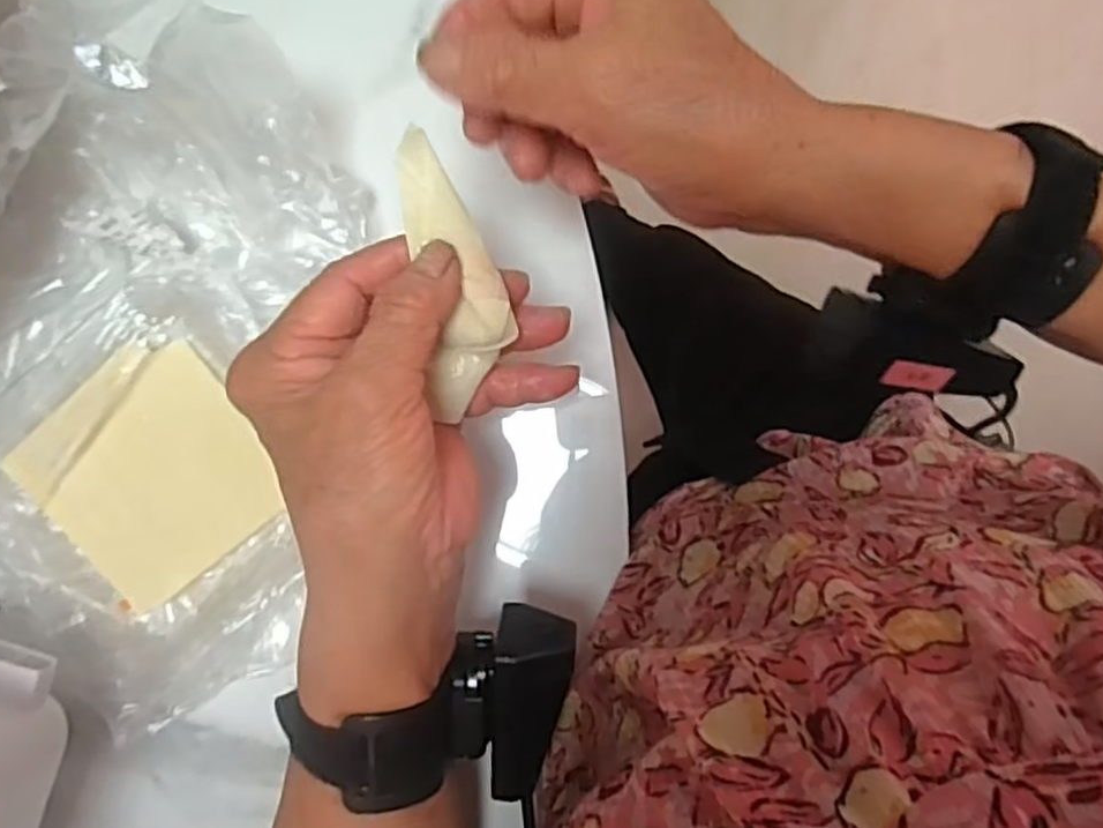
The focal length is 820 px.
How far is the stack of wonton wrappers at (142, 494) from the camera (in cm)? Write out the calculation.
Edges: (80, 385), (231, 552)
Actual span ≈ 9.7 cm
Span in the image = √((231 − 80)² + (552 − 385)²) = 225 px
Depth = focal length × actual span / span in the image = 820 × 9.7 / 225 = 35.4 cm
